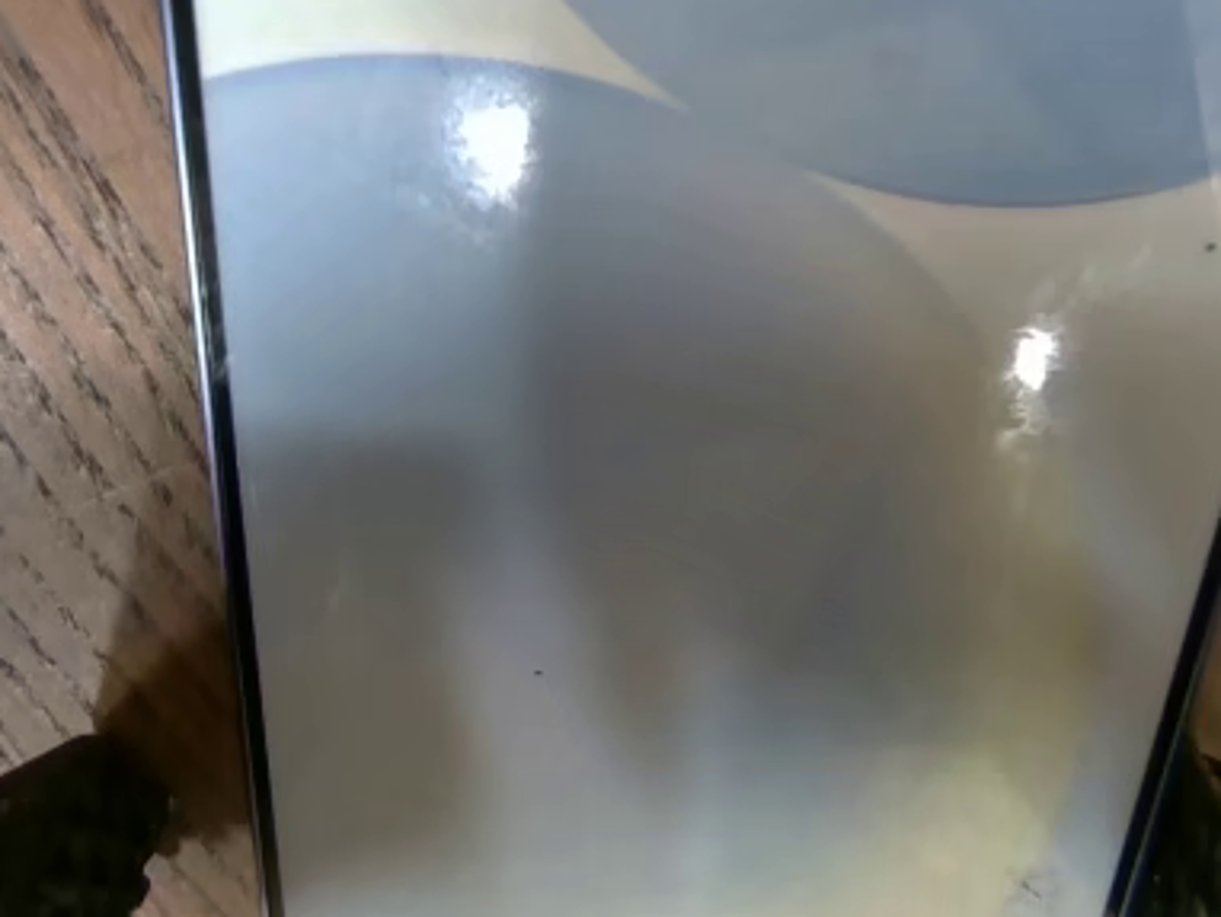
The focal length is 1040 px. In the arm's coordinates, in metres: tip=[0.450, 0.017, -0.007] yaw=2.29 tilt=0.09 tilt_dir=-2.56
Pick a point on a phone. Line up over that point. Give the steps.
Phone: pixel (762, 186)
Where the gripper would land: (638, 797)
Offset right in the picture ≈ 0.008 m
Offset up in the picture ≈ 0.056 m
Picture right, in the arm's axes = (cos(yaw), sin(yaw)) = (cos(2.29), sin(2.29)) = (-0.659, 0.752)
Picture up, in the arm's axes = (-sin(yaw), cos(yaw)) = (-0.752, -0.659)
Move = offset right * picture right + offset up * picture up = 0.008 * (-0.659, 0.752) + 0.056 * (-0.752, -0.659) = (-0.047, -0.031) m
Target = tip + move = (0.450, 0.017) + (-0.047, -0.031) = (0.403, -0.014) m
Length of the move = sqrt((-0.047)^2 + (-0.031)^2) = 0.056 m
Lined up before moving (within 0.02 m)? 0.056 >= 0.02, so no
